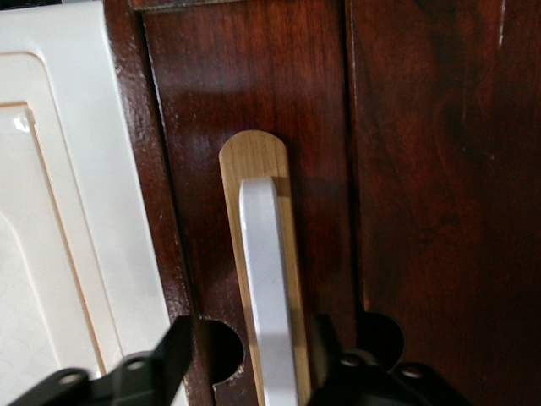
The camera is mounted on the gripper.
Operator: What's the z-distance of pixel (28, 41) from the camera?
Robot: Depth: 12.8 cm.
Operator: distance from pixel (270, 327) to pixel (28, 41)?
Robot: Close to 14.7 cm.
Operator: Kindly provide the distance between the tan wooden strip near (254, 156) and pixel (285, 250).
Robot: Around 4.3 cm.
Operator: What's the camera's distance to the tan wooden strip near (254, 156)?
Robot: The camera is 13.8 cm from the tan wooden strip near (254, 156).
Operator: Estimate depth: pixel (270, 327).
Robot: Roughly 12.8 cm from the viewpoint.
Operator: Tell me the distance between the camera and pixel (256, 72).
Robot: Estimated at 13.1 cm.
Operator: If I'm looking through this camera, how far away is pixel (285, 250)?
Robot: 14.5 cm, roughly.
Operator: What's the straight distance from pixel (256, 72) over to pixel (49, 49)?
Robot: 8.2 cm or so.
